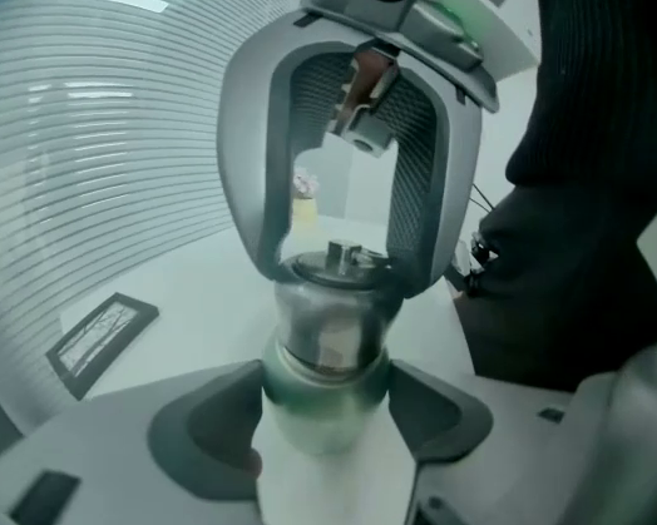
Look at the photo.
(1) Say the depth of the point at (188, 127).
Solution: 13.4 inches
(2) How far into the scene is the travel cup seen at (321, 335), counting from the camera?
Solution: 1.8 inches
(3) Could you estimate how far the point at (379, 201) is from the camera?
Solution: 53.0 inches
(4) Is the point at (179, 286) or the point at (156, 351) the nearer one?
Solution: the point at (156, 351)
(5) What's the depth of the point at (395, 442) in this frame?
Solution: 4.4 inches
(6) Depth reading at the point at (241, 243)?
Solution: 17.5 inches
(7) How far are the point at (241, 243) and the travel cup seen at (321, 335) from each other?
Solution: 18.1 inches
